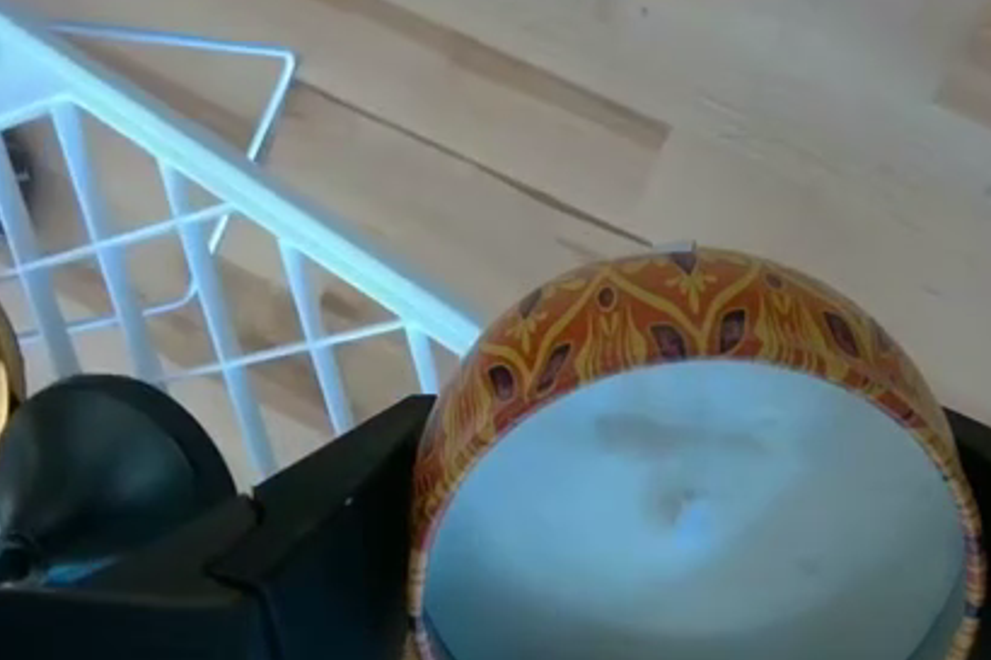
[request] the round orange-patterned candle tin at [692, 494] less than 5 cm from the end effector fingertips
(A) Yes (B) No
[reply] A
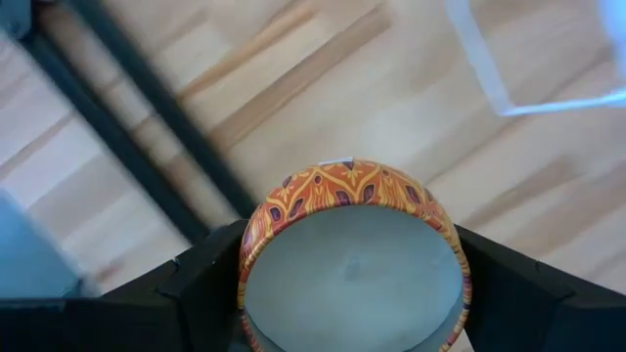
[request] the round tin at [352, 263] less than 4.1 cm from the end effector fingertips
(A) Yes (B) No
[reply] A
